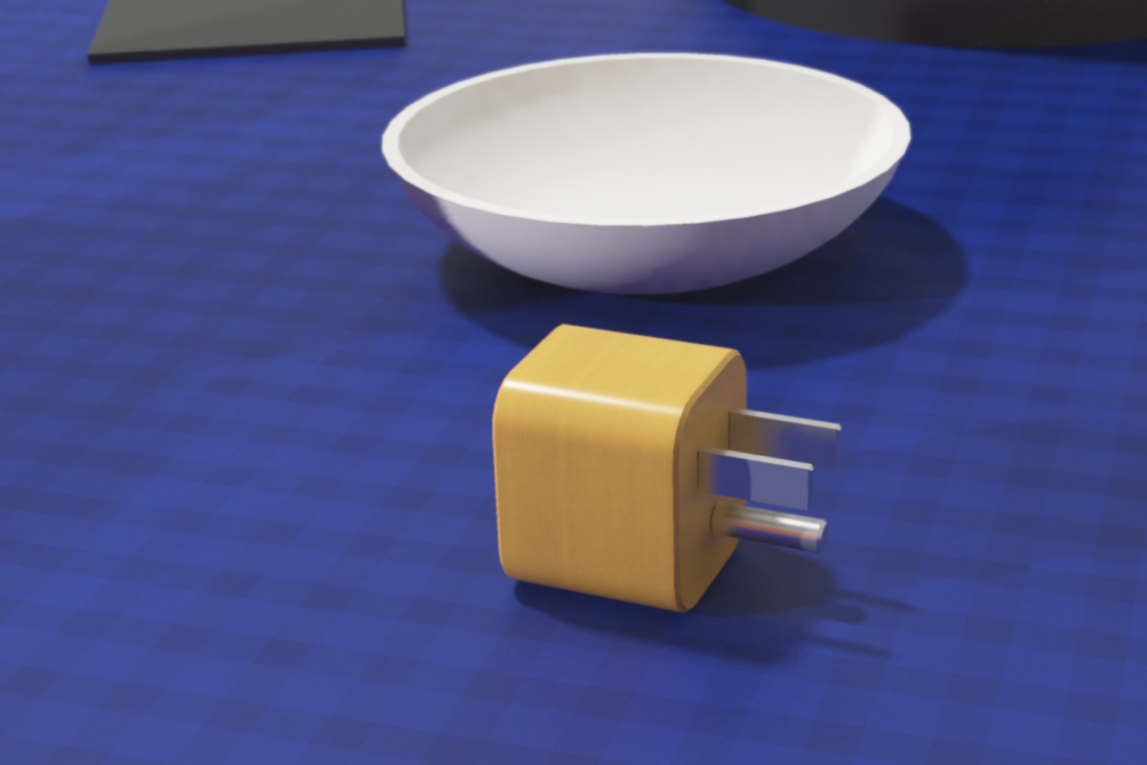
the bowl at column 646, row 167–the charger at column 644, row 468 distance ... 174 mm.
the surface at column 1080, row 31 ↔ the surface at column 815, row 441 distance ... 277 mm.
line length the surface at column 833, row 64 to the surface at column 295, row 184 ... 147 mm.
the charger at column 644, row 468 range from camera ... 286 mm.
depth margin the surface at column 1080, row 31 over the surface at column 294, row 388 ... 168 mm.
